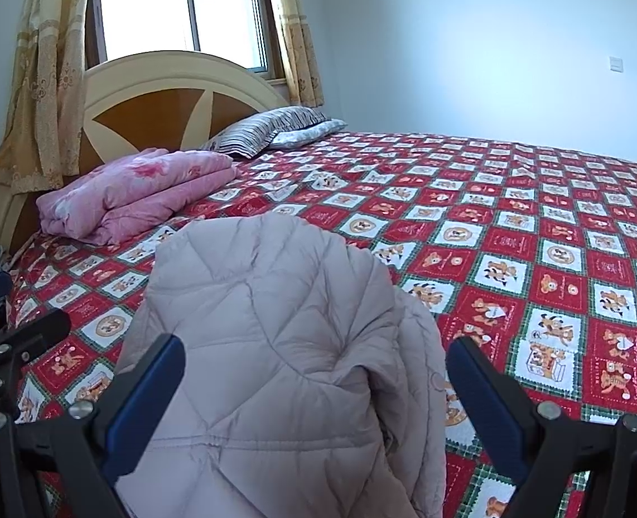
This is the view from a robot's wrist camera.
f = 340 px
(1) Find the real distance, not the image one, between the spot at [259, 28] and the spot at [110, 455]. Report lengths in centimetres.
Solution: 224.2 centimetres
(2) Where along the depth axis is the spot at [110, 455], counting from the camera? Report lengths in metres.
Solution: 0.060 metres
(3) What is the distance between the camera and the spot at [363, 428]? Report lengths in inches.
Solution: 6.5 inches
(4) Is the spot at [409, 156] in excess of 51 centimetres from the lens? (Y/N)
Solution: Y
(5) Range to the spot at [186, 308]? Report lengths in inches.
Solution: 11.1 inches
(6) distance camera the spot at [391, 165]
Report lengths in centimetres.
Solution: 97.9 centimetres
